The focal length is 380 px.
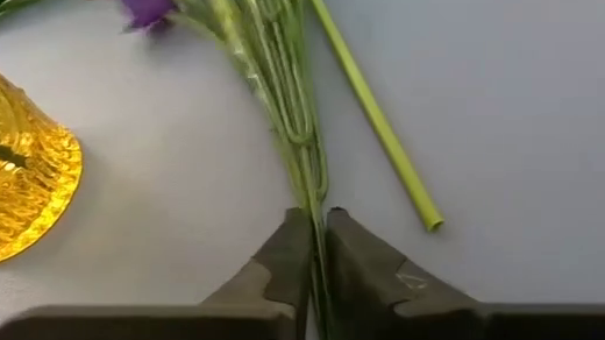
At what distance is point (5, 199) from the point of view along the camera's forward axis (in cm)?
12.1

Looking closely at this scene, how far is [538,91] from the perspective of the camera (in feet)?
0.385

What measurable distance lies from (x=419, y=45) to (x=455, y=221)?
0.066m

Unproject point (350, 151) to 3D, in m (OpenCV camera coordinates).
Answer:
(0.015, -0.006, 0.121)

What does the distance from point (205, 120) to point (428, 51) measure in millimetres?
84

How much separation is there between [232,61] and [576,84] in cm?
11.8

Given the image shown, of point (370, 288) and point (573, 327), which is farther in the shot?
point (370, 288)

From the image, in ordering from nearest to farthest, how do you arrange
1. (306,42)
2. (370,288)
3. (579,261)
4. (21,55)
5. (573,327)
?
(573,327), (370,288), (579,261), (306,42), (21,55)

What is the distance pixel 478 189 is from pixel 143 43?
0.152 metres

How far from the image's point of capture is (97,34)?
182 millimetres

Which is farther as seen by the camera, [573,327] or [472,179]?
[472,179]

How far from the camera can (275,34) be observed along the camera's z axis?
0.141 m

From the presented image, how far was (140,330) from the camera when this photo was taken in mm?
35

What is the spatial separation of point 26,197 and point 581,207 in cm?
16.9

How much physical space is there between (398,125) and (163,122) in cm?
8.7

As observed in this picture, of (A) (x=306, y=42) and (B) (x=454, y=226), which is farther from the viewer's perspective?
(A) (x=306, y=42)

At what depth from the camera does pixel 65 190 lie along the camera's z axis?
0.135 metres

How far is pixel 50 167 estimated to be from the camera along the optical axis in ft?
0.435

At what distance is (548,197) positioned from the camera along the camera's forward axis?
10.2 cm

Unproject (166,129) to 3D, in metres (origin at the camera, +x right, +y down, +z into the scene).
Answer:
(-0.052, -0.015, 0.141)

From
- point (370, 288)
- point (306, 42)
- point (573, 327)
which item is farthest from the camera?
point (306, 42)

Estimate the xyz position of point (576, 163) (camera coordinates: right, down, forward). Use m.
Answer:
(0.074, -0.002, 0.105)

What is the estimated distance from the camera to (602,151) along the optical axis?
0.344ft
